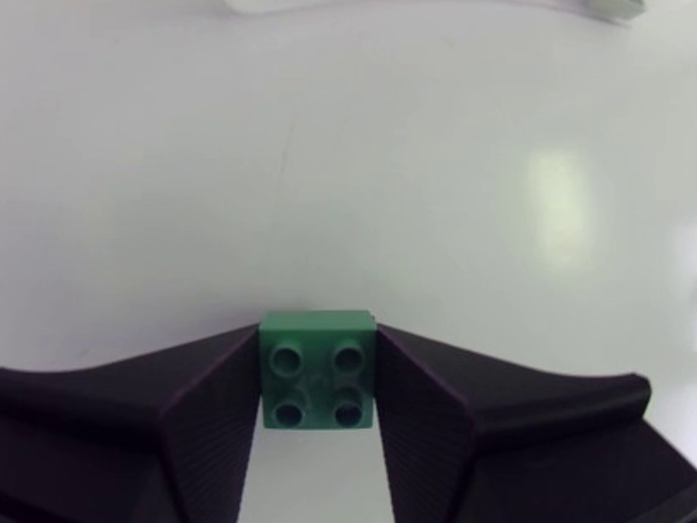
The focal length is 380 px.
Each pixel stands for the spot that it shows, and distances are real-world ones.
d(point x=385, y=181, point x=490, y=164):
44mm
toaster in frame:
Nope
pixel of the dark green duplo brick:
x=318, y=370
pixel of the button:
Not in this picture
